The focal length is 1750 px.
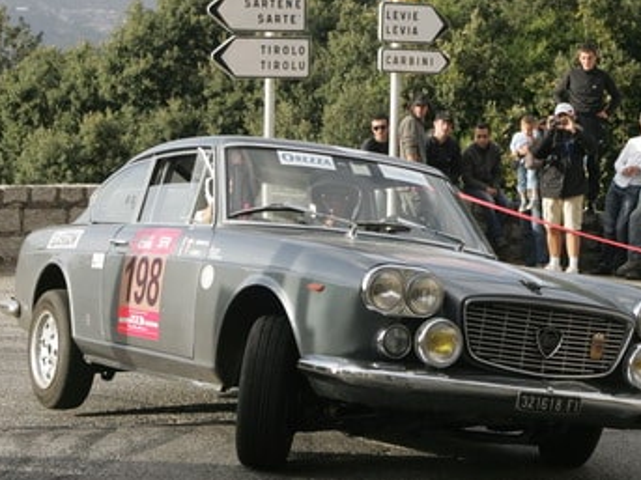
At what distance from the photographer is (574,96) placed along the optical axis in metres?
20.3

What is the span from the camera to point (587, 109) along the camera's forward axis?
2027 cm

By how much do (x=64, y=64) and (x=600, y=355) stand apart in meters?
72.0

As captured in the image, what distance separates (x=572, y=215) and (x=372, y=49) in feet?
158

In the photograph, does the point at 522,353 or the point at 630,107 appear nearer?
the point at 522,353

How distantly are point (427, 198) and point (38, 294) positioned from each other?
2653 millimetres

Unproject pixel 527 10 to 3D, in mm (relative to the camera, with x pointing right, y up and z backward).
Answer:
(6392, 7084, -53761)

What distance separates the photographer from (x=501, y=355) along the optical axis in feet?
24.5

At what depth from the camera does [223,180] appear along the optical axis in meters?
8.87

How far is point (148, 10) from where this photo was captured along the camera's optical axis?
245 ft

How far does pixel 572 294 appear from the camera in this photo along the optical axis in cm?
777

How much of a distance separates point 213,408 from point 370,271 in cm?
296

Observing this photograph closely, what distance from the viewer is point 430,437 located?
9.20 m

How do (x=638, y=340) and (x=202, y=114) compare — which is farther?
(x=202, y=114)

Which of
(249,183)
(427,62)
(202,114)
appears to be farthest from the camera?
(202,114)

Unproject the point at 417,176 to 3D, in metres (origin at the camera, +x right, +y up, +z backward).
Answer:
(0.52, 0.34, -9.28)

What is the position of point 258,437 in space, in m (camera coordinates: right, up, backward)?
(-0.26, -0.85, -7.53)

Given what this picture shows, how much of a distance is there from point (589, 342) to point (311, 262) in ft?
4.19

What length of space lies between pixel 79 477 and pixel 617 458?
2753mm

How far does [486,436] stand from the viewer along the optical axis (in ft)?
26.5

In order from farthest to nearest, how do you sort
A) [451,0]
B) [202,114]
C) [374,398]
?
[202,114]
[451,0]
[374,398]

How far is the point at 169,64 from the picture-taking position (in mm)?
73269

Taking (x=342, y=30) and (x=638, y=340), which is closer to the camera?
(x=638, y=340)
